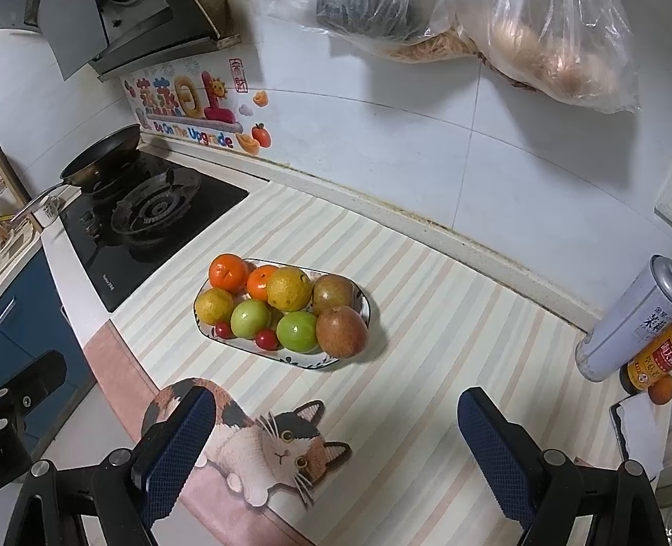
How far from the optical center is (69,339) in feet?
3.321

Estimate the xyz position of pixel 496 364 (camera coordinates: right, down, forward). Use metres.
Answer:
(0.227, 0.125, 0.398)

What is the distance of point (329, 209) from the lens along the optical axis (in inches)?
24.83

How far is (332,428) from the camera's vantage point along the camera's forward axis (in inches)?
14.34

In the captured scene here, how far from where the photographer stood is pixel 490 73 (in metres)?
0.294

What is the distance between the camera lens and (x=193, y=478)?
0.323m

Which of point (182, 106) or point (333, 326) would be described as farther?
point (182, 106)

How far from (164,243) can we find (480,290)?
2.033ft

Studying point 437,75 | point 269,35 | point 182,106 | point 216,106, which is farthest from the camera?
point 182,106

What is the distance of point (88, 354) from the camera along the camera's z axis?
1.493ft

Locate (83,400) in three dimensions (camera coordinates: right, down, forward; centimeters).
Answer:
(-128.1, 60.4, 114.5)

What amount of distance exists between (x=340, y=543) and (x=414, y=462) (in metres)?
0.135

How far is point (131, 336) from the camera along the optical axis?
0.473m

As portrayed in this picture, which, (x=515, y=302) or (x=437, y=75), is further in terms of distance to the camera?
(x=515, y=302)

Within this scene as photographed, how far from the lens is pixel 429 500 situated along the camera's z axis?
294 millimetres

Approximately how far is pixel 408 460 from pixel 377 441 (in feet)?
0.151

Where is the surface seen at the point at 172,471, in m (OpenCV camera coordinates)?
(-0.049, 0.058, 0.073)

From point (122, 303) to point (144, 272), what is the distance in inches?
3.06

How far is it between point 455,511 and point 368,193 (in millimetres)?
524

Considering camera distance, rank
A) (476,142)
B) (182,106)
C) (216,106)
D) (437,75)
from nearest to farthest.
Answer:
1. (437,75)
2. (476,142)
3. (216,106)
4. (182,106)

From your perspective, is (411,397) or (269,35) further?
(269,35)

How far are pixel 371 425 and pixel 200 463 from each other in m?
0.233

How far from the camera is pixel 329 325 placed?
37.0 cm
